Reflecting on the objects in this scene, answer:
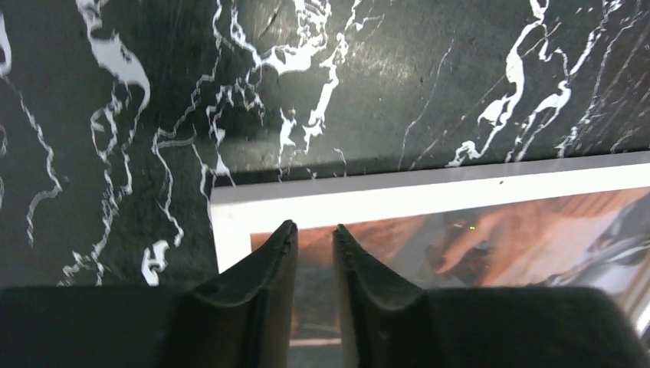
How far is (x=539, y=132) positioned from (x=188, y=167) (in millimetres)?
234

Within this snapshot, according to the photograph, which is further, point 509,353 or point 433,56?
point 433,56

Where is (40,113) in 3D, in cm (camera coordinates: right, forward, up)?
(-13.2, 15.5, 3.5)

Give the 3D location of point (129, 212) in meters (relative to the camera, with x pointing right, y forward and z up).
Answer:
(-0.109, 0.189, -0.015)

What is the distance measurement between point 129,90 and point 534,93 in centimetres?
24.0

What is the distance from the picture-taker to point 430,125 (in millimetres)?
208

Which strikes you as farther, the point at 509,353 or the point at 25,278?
the point at 25,278

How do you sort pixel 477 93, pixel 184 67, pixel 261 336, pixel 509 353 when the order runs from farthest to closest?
1. pixel 477 93
2. pixel 184 67
3. pixel 261 336
4. pixel 509 353

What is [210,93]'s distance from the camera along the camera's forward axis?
0.169 meters

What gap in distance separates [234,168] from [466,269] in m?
0.210

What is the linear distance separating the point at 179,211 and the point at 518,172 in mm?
224

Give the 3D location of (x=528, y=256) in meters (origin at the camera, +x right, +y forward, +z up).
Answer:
(0.185, 0.290, -0.061)

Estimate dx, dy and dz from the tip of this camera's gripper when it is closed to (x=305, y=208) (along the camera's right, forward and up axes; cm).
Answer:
(-0.6, 4.4, 0.5)

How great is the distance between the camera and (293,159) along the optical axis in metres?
0.197

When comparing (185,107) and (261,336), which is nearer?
(261,336)

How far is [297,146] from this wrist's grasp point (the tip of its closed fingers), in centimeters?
6.1

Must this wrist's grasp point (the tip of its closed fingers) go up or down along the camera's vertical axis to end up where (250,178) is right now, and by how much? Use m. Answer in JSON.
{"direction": "up", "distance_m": 0.023}

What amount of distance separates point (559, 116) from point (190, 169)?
0.246m

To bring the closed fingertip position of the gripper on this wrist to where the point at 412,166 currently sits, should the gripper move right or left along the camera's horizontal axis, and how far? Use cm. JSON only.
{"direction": "right", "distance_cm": 6.5}

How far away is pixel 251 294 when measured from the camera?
0.070 meters

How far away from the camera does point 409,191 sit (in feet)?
0.680

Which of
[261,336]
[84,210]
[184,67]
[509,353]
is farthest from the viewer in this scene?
[84,210]

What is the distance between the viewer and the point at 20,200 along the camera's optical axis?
0.562 ft

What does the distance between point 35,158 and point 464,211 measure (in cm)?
26.5

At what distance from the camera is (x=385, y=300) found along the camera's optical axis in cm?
6.6

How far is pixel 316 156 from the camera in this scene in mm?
200

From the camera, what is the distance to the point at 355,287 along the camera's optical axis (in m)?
0.081
